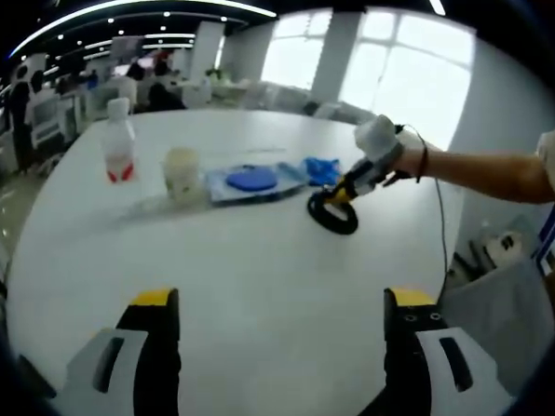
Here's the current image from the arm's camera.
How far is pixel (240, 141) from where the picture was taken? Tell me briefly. Approximately 23.2 inches.
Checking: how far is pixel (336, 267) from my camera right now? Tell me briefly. Its depth is about 10.6 inches.
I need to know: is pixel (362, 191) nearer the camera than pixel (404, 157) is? No
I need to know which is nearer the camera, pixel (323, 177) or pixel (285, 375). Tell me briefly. Pixel (285, 375) is nearer.
